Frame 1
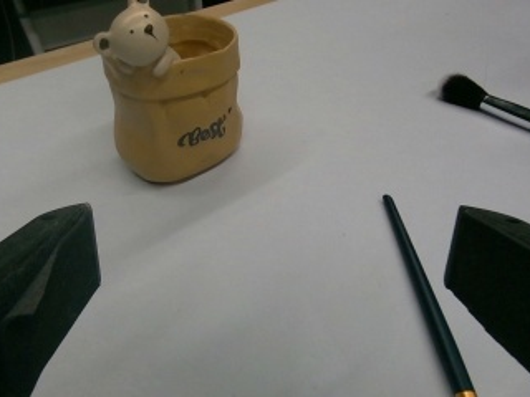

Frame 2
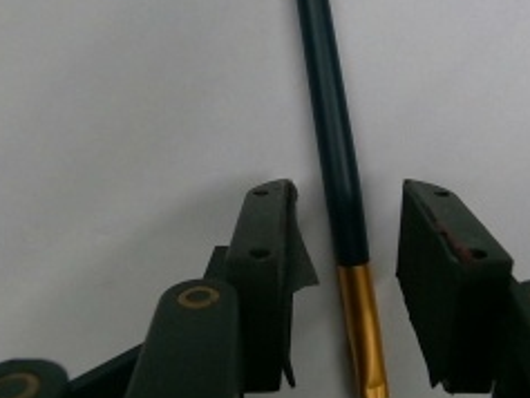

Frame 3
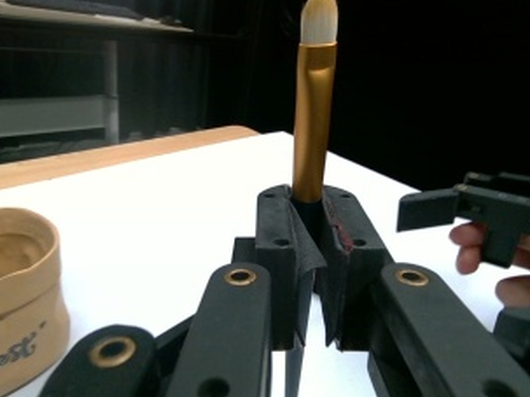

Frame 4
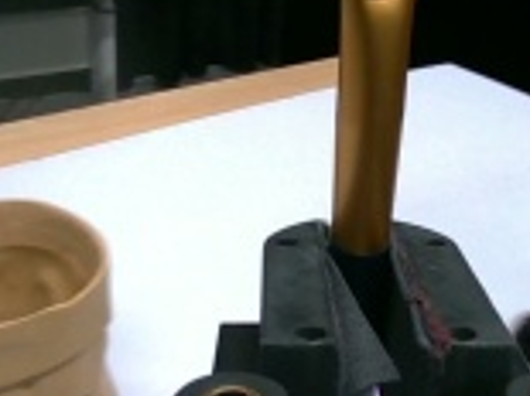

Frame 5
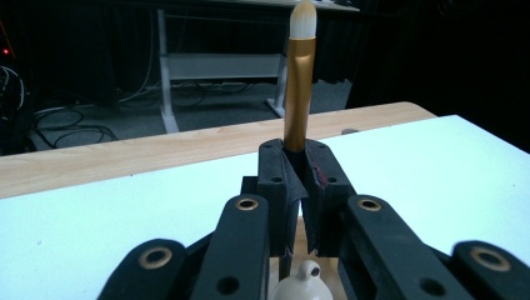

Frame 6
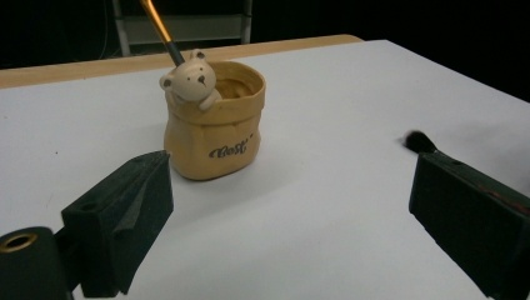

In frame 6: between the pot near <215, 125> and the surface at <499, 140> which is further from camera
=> the surface at <499, 140>
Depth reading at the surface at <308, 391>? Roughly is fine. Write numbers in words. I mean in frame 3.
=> twenty-three centimetres
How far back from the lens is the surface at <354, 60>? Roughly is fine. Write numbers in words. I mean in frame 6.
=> forty-nine centimetres
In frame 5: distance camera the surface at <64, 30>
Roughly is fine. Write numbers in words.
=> one hundred twenty-five centimetres
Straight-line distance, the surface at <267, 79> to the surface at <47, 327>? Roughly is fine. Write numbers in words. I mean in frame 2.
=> eight centimetres
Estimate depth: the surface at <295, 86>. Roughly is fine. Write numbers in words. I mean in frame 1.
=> thirty-two centimetres
